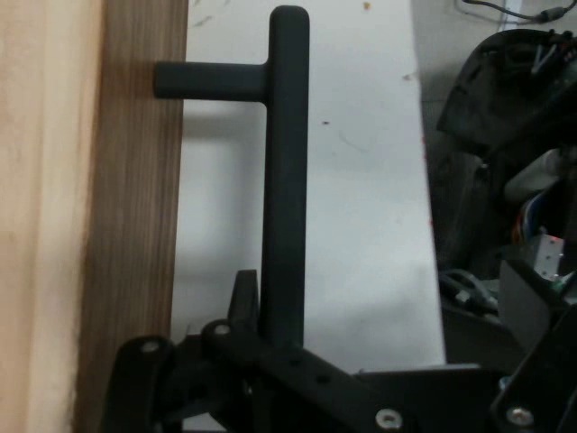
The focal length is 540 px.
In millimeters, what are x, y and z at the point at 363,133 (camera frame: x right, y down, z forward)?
(35, -38, 254)

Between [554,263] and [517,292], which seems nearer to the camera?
[517,292]

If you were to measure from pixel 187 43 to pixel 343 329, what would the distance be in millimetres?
153

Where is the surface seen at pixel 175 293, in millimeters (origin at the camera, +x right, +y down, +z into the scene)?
(-50, 34, 242)

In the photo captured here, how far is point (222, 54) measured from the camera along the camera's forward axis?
0.262 m

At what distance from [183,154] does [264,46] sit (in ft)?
0.215

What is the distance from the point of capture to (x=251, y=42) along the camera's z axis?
10.37 inches

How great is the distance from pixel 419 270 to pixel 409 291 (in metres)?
0.011

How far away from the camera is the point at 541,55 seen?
639mm

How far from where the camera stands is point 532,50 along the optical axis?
64.9 centimetres

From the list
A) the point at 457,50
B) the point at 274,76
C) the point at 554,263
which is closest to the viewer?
the point at 274,76

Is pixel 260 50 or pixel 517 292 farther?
pixel 260 50

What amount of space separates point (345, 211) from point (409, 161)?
0.126 feet

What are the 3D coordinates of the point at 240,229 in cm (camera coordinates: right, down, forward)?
(-2.2, 0.6, 24.7)

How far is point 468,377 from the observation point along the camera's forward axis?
11.5cm

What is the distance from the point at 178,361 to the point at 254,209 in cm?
12.3

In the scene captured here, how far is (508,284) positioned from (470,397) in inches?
3.08

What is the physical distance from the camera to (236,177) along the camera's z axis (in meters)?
0.251

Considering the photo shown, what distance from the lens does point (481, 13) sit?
2.660 feet

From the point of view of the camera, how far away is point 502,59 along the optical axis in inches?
26.09

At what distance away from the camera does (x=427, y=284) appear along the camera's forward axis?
0.795 feet

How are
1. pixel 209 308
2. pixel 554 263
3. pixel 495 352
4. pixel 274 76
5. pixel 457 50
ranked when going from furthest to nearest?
pixel 457 50 > pixel 495 352 > pixel 554 263 > pixel 209 308 > pixel 274 76

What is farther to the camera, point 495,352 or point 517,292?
point 495,352
